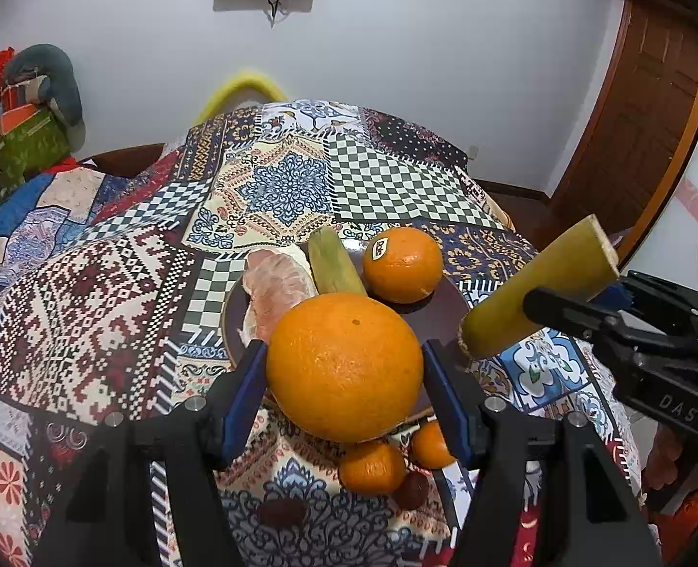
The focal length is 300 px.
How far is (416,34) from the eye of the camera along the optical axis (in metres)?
0.971

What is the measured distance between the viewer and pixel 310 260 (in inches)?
10.14

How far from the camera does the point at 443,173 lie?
20.04 inches

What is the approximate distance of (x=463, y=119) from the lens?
1.366 metres

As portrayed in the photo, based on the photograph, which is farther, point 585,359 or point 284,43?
point 284,43

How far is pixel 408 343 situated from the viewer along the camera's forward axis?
107 millimetres

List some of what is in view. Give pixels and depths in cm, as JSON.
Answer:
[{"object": "patchwork cloth", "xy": [104, 306], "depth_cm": 17.9}, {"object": "dark plate", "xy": [448, 298], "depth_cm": 24.9}, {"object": "peeled pomelo segment", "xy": [276, 291], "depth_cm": 19.5}]

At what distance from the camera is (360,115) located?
524mm

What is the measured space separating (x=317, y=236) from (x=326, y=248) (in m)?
0.022

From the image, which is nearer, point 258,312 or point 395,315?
point 395,315

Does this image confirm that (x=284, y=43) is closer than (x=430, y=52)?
Yes

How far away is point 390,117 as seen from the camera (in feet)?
1.807

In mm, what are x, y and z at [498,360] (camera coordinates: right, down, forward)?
(126, 66, 223)

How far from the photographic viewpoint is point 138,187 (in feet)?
1.232

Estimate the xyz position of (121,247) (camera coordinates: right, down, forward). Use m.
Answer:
(-0.214, -0.031, 0.219)

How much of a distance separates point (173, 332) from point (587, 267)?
0.841ft

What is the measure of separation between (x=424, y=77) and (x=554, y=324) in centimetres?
147.6

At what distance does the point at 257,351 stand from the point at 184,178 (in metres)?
0.403
